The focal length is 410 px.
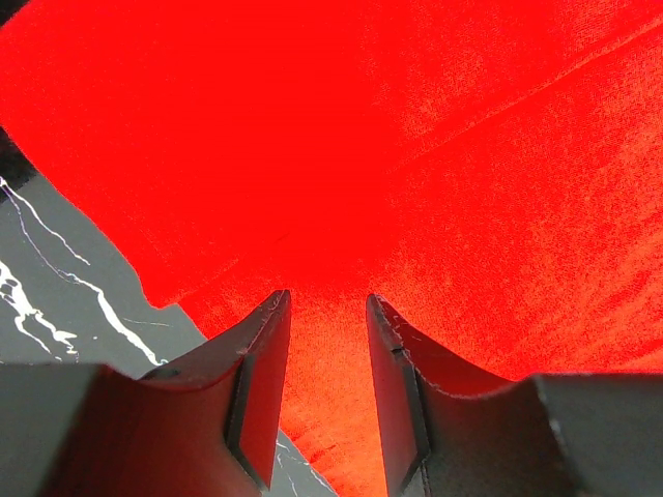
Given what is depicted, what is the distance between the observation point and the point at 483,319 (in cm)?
17.4

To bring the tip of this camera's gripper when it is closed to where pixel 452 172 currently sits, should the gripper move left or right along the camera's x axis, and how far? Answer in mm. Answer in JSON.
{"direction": "right", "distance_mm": 45}

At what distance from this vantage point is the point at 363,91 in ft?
0.448

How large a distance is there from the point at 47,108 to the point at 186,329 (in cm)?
11.0

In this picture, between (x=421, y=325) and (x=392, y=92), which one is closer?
(x=392, y=92)

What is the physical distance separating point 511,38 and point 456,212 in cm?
6.0

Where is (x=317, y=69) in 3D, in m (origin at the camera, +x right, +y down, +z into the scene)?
(-0.005, -0.061, 0.135)

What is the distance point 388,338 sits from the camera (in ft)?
0.334

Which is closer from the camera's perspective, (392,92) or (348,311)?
(392,92)

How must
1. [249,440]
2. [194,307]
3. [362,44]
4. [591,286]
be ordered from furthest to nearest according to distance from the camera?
[194,307] > [591,286] > [362,44] > [249,440]

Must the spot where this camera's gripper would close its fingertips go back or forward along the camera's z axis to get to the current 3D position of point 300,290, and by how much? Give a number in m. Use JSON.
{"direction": "forward", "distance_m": 0.029}

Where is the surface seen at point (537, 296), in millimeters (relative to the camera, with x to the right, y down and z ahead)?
(84, 18, 166)

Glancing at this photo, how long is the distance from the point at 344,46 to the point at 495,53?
0.159 ft

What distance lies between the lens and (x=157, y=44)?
0.135m

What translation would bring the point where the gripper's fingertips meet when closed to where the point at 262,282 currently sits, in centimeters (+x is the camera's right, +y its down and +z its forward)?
(-2.9, -0.6, 2.9)

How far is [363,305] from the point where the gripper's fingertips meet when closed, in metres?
0.033

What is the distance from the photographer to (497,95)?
0.133 metres

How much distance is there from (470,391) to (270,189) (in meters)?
0.113

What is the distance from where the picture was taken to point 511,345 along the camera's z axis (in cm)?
17.8

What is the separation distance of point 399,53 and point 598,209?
9.2 centimetres

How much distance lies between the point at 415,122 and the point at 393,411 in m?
0.095

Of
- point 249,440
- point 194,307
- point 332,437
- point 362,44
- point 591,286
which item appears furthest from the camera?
point 332,437

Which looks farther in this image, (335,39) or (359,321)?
(359,321)

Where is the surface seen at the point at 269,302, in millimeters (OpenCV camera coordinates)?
(-20, 16, 131)

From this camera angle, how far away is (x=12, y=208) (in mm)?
179

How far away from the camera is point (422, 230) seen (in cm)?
15.9

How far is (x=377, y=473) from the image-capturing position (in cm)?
22.7
